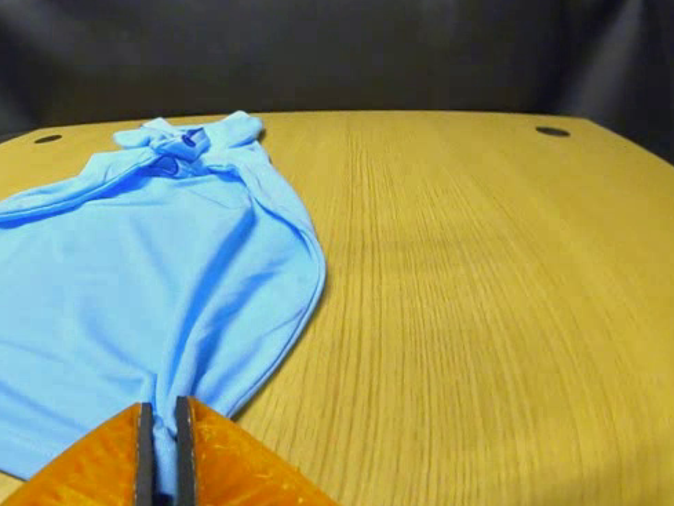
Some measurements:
[request] How far is pixel [364, 142] from me, looking through this camera?
[reply] about 549 millimeters
[request] Report the depth difference of pixel [195, 239] with respect to pixel [301, 488].
[reply] about 196 millimeters
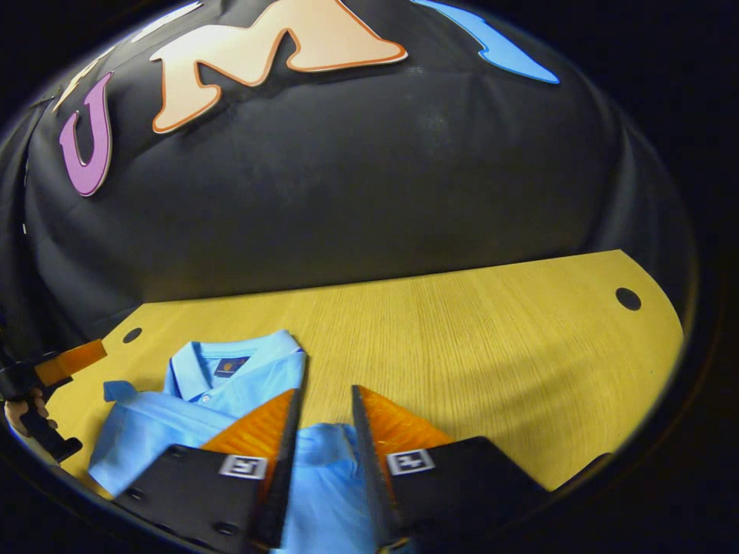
[request] How far is pixel [450, 302] from me, looking through this camera?
[reply] about 296 millimeters
[request] Report the depth difference of pixel [356, 298] with respect to pixel [367, 131].
[reply] about 103 millimeters
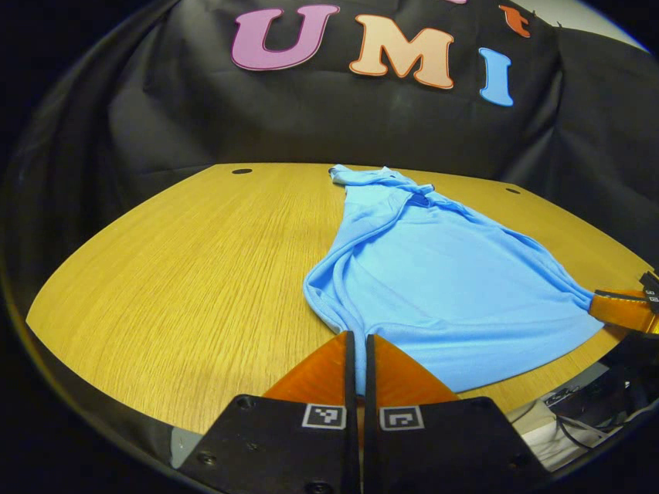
[request] How far is pixel [303, 79] from me, looking through this camera?
[reply] about 557 millimeters
[request] Report the depth difference of pixel [449, 338] with respect to pixel [183, 379].
[reply] about 31 millimeters
